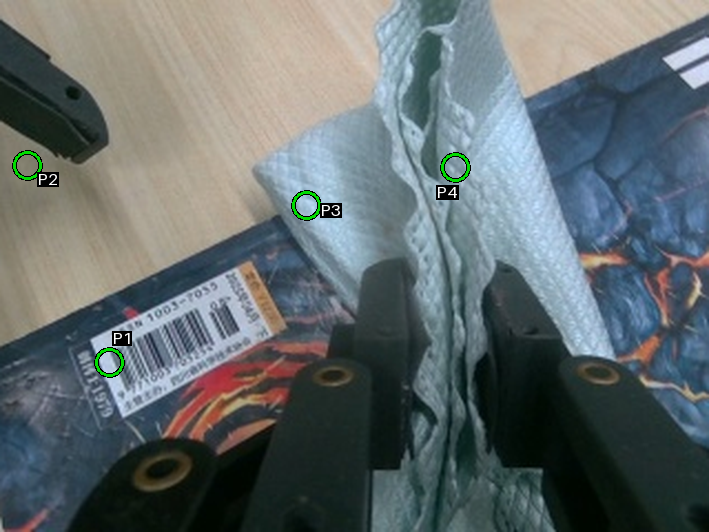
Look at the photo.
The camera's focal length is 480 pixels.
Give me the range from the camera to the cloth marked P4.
~9.0cm

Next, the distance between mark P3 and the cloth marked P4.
~3.0cm

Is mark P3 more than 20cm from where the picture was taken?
No

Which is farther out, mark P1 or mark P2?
Mark P2

